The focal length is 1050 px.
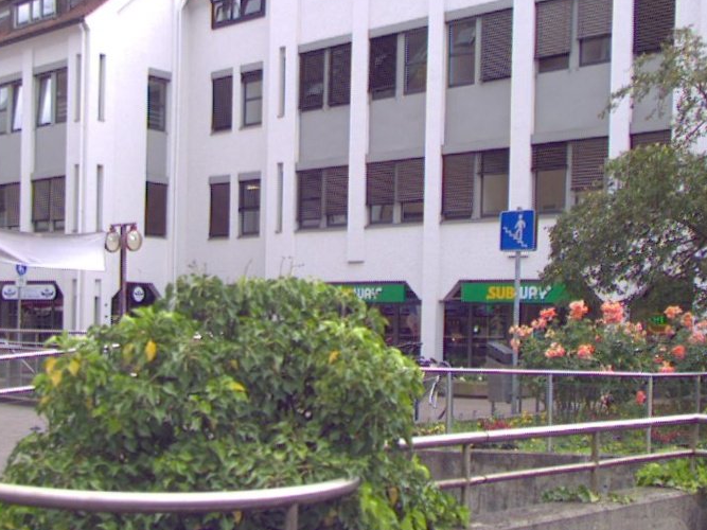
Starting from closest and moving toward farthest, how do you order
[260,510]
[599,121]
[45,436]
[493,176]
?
1. [45,436]
2. [260,510]
3. [599,121]
4. [493,176]

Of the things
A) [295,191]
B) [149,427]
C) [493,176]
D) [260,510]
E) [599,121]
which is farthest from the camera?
[295,191]

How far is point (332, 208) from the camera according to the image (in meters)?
33.2

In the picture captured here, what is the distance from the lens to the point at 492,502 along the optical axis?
12045 mm

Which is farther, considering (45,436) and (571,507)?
(571,507)

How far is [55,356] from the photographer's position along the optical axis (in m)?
3.05

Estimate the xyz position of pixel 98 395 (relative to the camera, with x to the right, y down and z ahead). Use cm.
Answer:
(-80, 39, 320)

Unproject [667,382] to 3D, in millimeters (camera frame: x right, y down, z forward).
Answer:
(4100, 1509, 14477)

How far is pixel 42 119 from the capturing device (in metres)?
33.8

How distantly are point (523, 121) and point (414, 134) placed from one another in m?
3.25

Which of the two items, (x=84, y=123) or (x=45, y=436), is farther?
(x=84, y=123)

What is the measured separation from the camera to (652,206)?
1809cm

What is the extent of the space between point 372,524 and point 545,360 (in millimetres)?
3385

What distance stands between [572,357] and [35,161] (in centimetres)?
2403

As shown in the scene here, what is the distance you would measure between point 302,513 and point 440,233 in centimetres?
1639

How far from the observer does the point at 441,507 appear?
39.3ft

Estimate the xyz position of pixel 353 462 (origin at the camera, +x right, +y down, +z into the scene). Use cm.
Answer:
(-1, 218, 1197)

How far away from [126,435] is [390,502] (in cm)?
906

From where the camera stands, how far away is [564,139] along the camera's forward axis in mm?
25882

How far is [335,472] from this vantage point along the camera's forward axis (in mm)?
11946

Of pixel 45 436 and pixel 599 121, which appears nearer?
pixel 45 436

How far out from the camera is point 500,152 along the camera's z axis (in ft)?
91.8

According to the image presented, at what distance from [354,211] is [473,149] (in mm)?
3867
